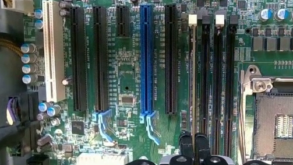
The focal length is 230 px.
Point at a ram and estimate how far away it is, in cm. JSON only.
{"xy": [193, 77], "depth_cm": 19.2}
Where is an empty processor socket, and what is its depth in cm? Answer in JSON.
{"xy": [286, 119], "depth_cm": 19.0}
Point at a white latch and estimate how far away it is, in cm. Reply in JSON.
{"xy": [192, 20], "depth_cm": 17.4}
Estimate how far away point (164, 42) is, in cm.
19.4
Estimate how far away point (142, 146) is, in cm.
20.7
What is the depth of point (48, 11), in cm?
18.8
